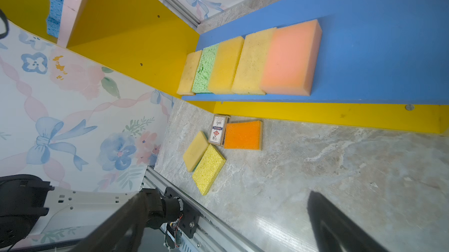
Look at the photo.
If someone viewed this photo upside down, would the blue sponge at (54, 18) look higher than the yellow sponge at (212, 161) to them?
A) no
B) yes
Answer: A) no
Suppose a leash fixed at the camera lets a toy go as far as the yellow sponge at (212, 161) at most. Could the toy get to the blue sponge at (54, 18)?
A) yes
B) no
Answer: A) yes
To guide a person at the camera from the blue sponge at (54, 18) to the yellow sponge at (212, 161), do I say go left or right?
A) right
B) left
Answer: A) right
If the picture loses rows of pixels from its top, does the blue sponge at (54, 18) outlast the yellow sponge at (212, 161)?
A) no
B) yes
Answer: A) no
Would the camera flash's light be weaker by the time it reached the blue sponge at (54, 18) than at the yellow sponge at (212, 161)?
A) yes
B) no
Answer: B) no
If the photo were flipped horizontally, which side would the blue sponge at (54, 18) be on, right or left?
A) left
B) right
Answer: B) right
